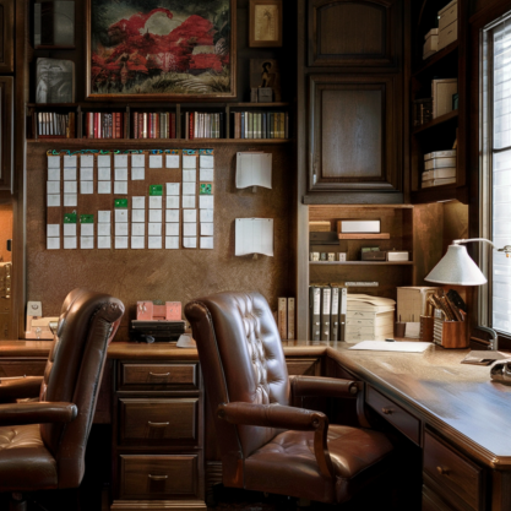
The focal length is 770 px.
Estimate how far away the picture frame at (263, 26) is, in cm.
424.2
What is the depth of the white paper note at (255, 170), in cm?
426.6
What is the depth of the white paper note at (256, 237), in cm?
427.3
